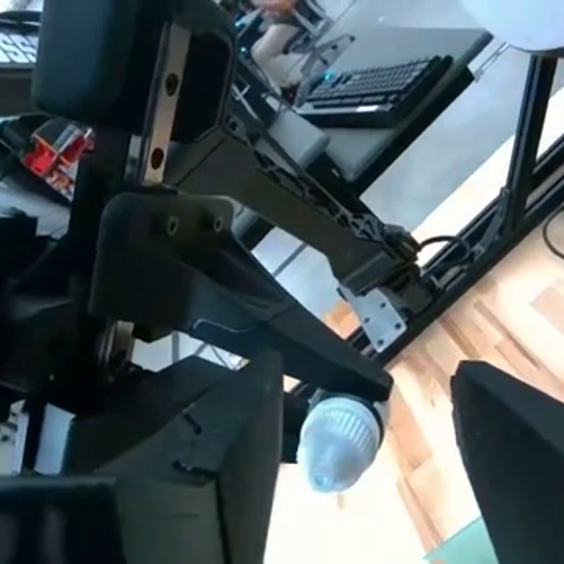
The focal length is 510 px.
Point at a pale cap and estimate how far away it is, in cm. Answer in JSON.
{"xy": [339, 444], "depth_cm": 10.9}
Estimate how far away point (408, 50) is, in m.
1.832
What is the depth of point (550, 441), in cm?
6.9
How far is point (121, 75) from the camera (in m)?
0.118
